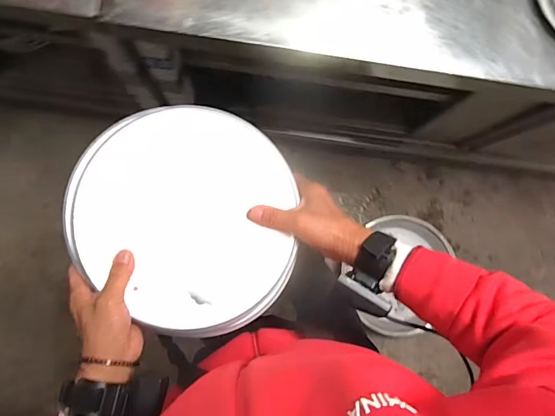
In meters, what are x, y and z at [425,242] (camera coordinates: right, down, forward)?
(0.480, 0.112, 1.334)

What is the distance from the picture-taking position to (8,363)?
134.9 cm

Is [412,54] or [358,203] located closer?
[412,54]

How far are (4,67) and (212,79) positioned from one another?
0.62m

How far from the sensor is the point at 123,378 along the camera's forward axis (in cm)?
43.2

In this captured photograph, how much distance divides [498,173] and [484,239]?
0.23 m

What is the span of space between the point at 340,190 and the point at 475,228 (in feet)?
1.64

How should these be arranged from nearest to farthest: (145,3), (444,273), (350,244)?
1. (444,273)
2. (350,244)
3. (145,3)

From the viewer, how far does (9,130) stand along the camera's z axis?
131.3 centimetres

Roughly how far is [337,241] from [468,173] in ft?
3.75

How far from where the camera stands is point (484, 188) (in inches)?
56.57

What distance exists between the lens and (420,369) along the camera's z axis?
137.9 centimetres

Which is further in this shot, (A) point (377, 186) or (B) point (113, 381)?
(A) point (377, 186)

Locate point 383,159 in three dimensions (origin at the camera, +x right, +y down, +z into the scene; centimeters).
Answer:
(36.6, -16.9, 142.3)

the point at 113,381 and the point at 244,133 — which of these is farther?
the point at 244,133

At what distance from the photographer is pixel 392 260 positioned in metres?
0.44

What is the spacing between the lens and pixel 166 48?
80.7cm

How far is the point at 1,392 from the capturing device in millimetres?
1324

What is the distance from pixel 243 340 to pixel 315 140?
0.91 metres

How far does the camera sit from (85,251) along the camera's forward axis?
455 millimetres

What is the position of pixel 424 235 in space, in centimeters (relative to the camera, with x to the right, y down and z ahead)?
(47.5, 8.9, 133.1)

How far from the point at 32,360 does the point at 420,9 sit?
4.998 ft

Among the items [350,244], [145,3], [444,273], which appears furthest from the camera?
[145,3]
